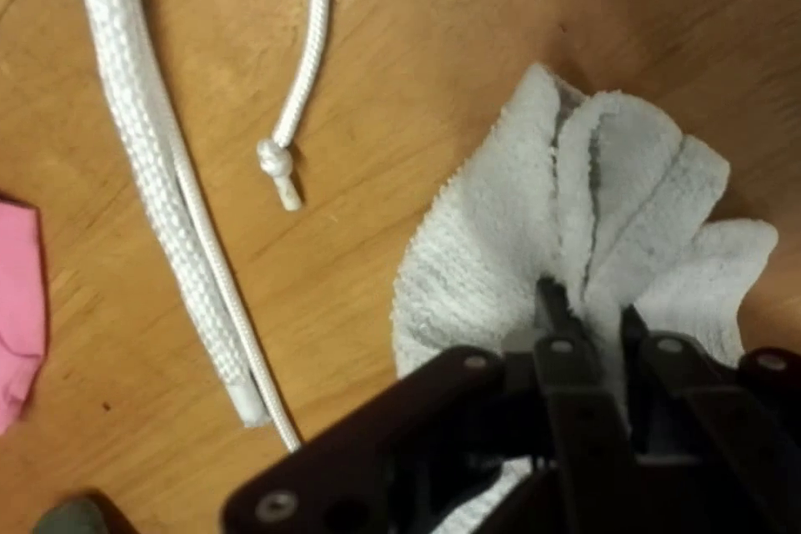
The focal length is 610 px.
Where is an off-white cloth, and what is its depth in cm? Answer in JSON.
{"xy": [577, 203], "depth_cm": 15.2}
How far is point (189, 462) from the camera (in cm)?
31.2
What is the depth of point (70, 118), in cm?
23.5
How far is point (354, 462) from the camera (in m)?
0.093
